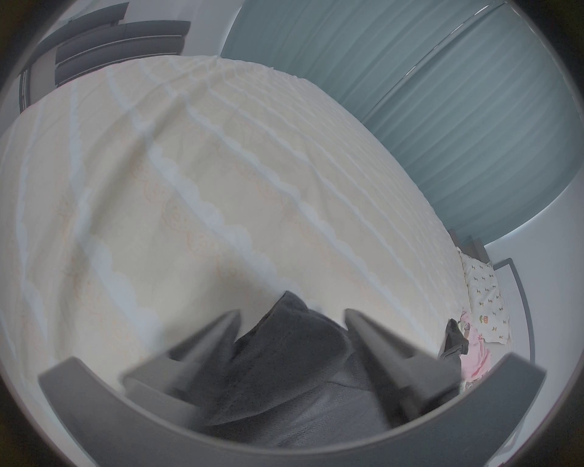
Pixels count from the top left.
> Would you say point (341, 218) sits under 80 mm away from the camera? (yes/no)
no
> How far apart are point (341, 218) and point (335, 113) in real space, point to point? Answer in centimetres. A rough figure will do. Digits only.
58
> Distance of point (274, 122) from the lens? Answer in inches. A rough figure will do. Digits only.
9
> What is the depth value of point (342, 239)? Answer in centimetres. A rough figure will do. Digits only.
17
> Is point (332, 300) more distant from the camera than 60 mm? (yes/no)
yes
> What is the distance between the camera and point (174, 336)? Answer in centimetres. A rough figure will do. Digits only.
7
